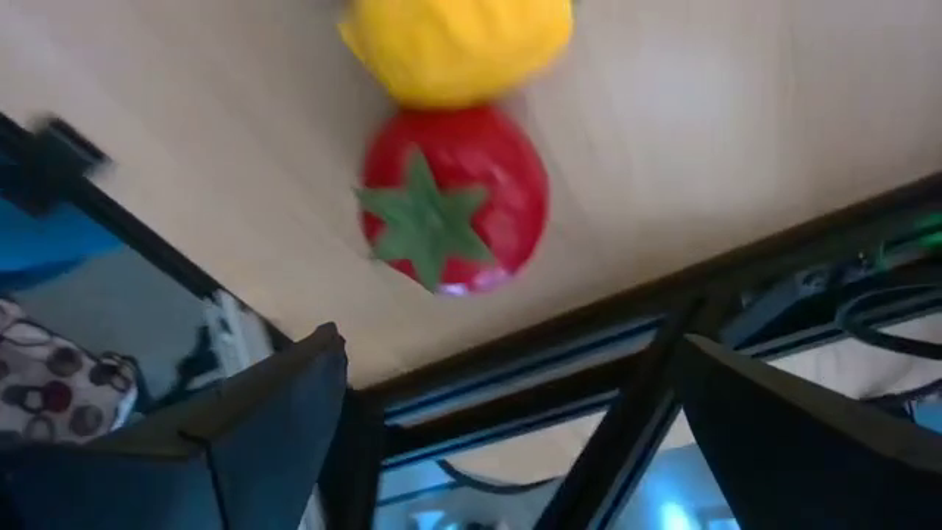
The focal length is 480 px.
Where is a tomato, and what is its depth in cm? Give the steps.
Pixel: (452, 193)
Edges: (362, 206), (547, 196)
Size in the image = sqrt((547 - 362)**2 + (206 - 196)**2) = 185 px
Physical size ~ 6.1 cm
Distance from the camera = focal length * physical size / size in the image = 480 * 6.1 / 185 = 15.8 cm
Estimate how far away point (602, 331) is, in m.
0.25
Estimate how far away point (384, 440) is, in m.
0.30
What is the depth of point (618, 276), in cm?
24.3
